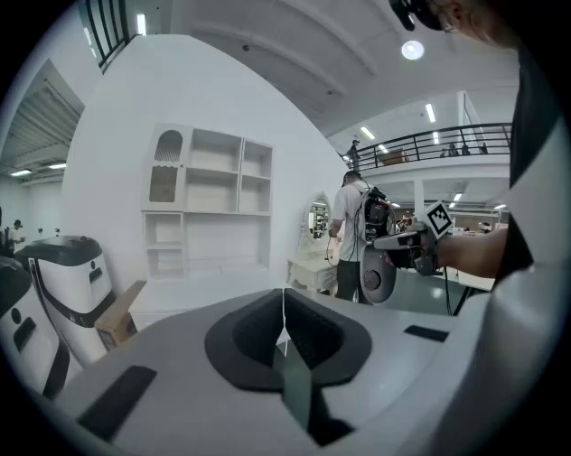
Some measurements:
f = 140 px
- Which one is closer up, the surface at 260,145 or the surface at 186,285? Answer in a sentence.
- The surface at 186,285 is nearer.
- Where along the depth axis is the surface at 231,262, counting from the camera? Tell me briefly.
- 1255 millimeters from the camera.
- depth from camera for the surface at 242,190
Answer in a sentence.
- The camera is 1262 millimeters from the surface at 242,190.
